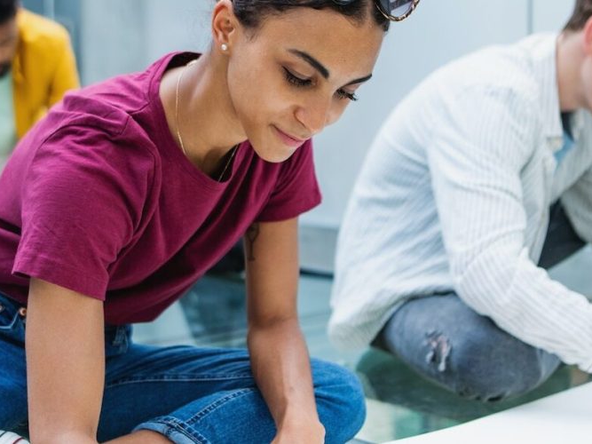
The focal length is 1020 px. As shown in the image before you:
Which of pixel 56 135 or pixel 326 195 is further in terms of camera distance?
pixel 326 195

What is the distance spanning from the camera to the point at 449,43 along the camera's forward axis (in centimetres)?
249

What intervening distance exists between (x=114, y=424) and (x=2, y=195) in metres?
0.31

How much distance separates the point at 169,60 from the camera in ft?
3.93

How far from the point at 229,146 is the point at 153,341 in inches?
50.4

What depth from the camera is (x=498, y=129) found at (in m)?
1.55

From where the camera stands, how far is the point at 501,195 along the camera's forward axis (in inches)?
58.6

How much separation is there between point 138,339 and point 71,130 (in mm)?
1386

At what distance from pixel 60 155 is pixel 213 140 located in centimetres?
18

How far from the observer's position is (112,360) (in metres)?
1.33

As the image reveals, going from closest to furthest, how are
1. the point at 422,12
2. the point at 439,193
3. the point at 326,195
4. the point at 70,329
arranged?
the point at 70,329
the point at 439,193
the point at 422,12
the point at 326,195

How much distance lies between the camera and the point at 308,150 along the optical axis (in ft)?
4.21

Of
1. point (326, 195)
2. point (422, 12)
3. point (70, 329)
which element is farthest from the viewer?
point (326, 195)

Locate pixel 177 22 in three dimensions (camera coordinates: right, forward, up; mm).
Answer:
(-340, 2961, 574)

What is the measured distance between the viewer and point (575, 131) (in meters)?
1.77

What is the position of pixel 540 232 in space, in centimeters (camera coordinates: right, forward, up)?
(43, 179, -2)

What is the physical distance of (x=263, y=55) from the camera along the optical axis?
103 centimetres

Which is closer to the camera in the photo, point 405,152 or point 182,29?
point 405,152

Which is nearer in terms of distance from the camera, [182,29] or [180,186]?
[180,186]

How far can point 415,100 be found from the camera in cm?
176

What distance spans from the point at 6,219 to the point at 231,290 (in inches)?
70.6

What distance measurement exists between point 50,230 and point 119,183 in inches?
3.5

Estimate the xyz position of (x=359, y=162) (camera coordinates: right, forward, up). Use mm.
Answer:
(181, 2875, 167)
